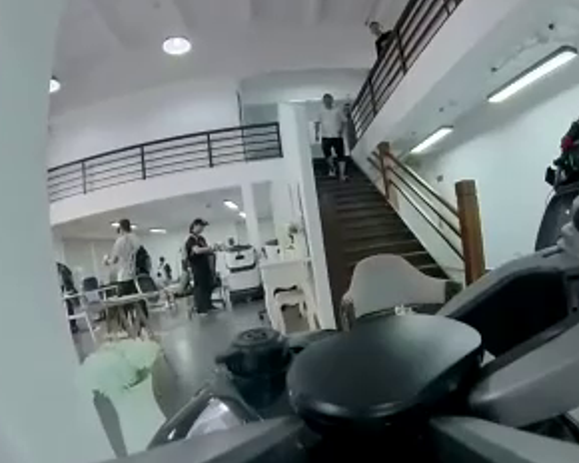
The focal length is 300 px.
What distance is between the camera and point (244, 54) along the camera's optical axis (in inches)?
241.51

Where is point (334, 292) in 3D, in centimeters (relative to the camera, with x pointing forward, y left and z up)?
(247.8, -36.9, -51.1)

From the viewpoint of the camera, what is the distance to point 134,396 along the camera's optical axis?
424 mm

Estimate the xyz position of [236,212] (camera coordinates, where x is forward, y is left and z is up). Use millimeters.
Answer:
(6617, 1135, 411)

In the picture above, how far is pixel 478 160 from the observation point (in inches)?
152.82

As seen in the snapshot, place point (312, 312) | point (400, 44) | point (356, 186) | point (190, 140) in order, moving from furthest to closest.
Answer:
point (190, 140)
point (356, 186)
point (400, 44)
point (312, 312)

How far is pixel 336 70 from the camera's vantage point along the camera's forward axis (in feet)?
21.158

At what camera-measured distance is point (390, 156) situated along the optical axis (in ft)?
14.504

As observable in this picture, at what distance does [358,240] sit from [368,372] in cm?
387.1

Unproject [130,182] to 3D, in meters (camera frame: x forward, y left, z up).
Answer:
(6.064, 3.215, 1.020)

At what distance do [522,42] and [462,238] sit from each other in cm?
205.0

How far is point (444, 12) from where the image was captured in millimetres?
2530

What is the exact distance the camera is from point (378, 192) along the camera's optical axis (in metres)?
4.841

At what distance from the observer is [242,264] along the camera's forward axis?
217.49 inches

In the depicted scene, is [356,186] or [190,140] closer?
[356,186]

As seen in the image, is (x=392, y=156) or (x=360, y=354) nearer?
(x=360, y=354)

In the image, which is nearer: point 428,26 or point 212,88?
point 428,26

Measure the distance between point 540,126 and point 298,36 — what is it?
17.519ft

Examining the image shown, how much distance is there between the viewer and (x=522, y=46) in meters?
2.198

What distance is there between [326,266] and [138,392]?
211.5cm

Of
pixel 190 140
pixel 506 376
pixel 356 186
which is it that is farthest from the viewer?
pixel 190 140

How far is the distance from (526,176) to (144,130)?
22.211 ft

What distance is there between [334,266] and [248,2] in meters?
5.796
